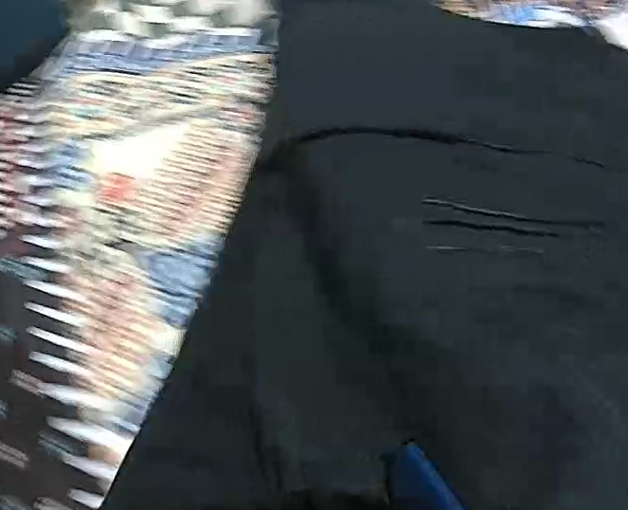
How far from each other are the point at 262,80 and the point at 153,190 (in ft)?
0.24

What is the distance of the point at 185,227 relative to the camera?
0.557 ft

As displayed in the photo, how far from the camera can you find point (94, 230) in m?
0.17

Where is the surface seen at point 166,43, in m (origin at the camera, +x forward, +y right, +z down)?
(0.237, -0.061, -0.093)

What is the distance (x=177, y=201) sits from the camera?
176mm

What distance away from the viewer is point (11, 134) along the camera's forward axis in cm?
22.2

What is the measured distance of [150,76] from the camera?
0.22 metres

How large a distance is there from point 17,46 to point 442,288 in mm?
234

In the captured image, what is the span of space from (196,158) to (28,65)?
0.436ft

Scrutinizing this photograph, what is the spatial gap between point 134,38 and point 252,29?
53 mm

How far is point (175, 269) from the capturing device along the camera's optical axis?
0.524 feet

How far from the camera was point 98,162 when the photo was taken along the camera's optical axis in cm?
18.3

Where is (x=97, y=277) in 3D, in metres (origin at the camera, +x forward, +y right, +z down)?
(0.156, -0.061, 0.006)

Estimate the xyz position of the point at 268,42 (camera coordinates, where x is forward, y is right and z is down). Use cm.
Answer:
(24.6, -1.6, -9.4)

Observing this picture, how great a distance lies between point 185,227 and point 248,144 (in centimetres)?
4.4

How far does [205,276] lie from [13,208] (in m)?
0.08

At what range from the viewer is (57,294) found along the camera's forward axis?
156mm

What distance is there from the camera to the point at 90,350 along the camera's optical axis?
14.7 centimetres
